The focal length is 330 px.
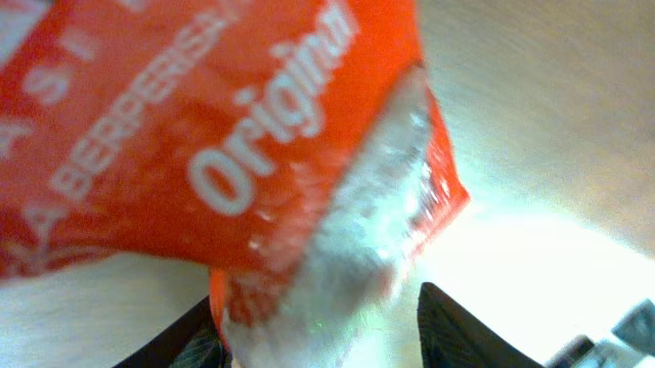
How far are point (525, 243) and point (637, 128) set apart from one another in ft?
0.319

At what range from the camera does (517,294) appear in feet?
0.756

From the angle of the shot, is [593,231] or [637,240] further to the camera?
[637,240]

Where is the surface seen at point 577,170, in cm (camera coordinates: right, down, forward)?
(14.2, -0.8, 18.8)

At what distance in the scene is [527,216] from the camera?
0.188 m

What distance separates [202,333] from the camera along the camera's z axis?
0.072 meters

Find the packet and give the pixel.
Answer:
(206,134)

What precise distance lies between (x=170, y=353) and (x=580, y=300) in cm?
36.2

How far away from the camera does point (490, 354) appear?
0.062 m

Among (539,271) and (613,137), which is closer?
(613,137)

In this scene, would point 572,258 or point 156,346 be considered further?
point 572,258

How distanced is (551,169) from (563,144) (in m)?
0.015

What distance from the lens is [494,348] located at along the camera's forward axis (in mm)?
64

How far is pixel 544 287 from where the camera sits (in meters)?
0.247

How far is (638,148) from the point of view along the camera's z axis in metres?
0.215

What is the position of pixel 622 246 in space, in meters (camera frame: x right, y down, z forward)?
(0.266, 0.056, 0.297)

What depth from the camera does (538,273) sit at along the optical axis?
0.232 m

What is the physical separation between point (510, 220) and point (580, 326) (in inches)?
10.89
